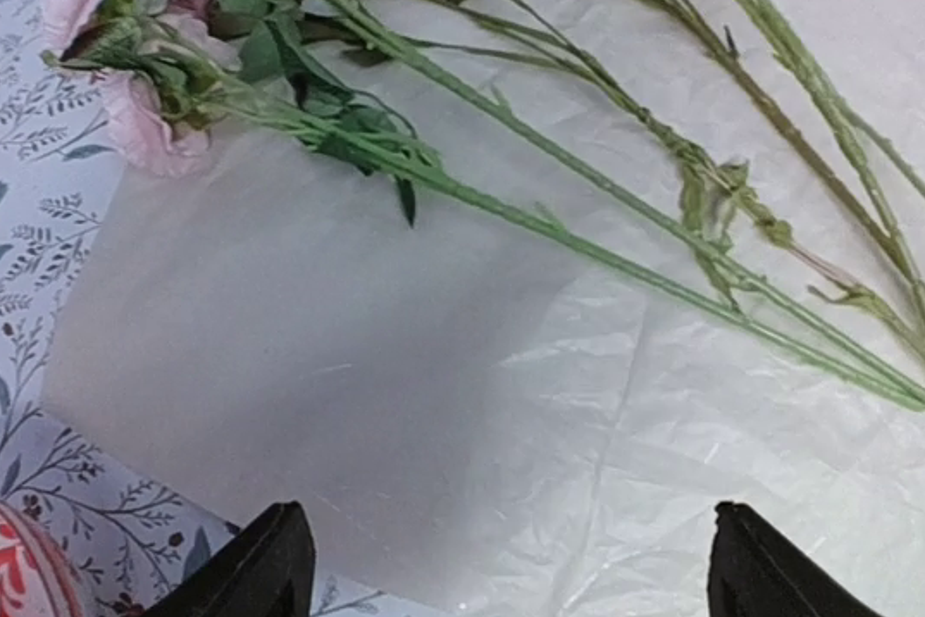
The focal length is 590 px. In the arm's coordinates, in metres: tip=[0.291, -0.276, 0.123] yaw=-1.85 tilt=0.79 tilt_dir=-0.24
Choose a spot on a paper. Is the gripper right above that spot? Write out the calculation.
Paper: at (509, 435)
Spot straight below the gripper: (520, 489)
Gap right in the picture ≈ -0.004 m
Gap up in the picture ≈ 0.021 m
Picture right, in the arm's axes = (cos(yaw), sin(yaw)) = (cos(-1.85), sin(-1.85)) = (-0.276, -0.961)
Picture up, in the arm's axes = (-sin(yaw), cos(yaw)) = (0.961, -0.276)
Move = gap right × picture right + gap up × picture up = -0.004 × (-0.276, -0.961) + 0.021 × (0.961, -0.276) = (0.021, -0.002) m
Target = tip + move = (0.291, -0.276) + (0.021, -0.002) = (0.312, -0.278) m
Distance to move = √(0.021² + (-0.002)²) = 0.021 m
Lined up (within 0.02 m)? 0.021 ≥ 0.02, so no
